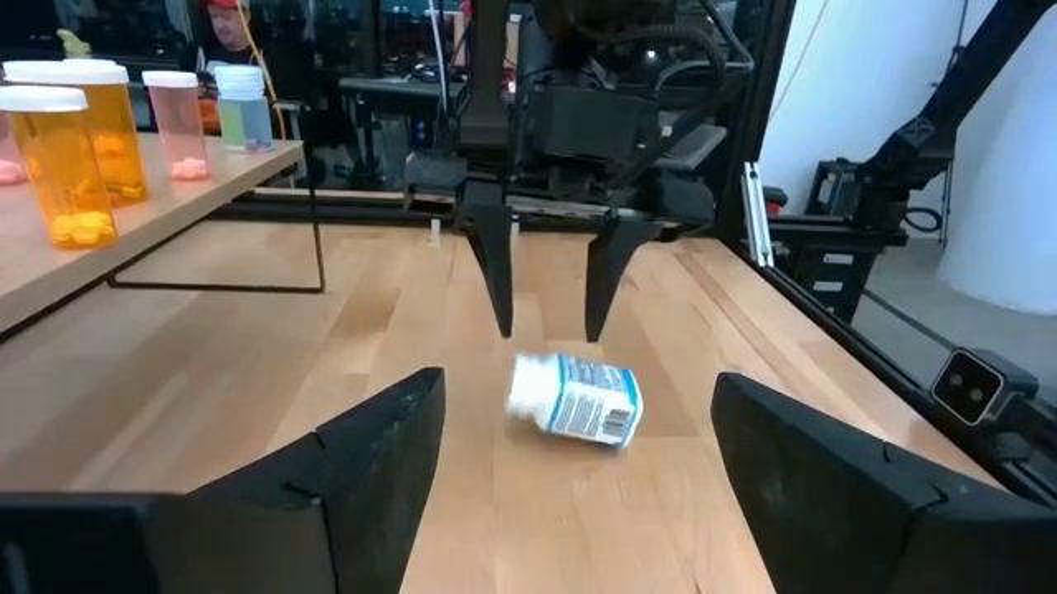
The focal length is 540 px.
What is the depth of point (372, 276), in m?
0.552
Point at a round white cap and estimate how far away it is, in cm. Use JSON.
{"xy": [30, 99], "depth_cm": 21.0}
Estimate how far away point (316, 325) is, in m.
0.456
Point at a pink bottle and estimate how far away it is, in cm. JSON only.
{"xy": [170, 84], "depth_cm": 33.4}
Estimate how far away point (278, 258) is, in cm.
57.4
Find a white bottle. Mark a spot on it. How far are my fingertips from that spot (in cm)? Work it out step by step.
Where the fingertips would meet: pixel (582, 395), depth ≈ 11.0 cm
White bottle: pixel (578, 395), depth ≈ 32.3 cm
Ahead = object depth - fingertip depth = 32.3 - 11.0 = 21.3 cm
Right of the fingertips ≈ 1.7 cm
Down from the fingertips ≈ 3.7 cm
Straight-line distance = sqrt(ahead^2 + right^2 + down^2) = sqrt(21.3^2 + 1.7^2 + 3.7^2) = 21.7 cm
